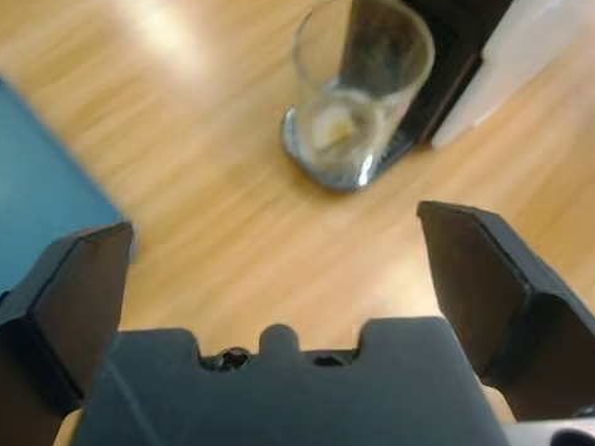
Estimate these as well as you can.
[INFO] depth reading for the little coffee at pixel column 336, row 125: 21.6 cm
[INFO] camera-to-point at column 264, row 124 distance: 30.8 cm
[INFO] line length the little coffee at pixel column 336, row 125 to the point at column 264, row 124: 10.8 cm
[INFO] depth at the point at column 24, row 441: 6.7 cm
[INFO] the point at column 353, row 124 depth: 21.1 cm
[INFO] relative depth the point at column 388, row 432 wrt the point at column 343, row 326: -21.2 cm
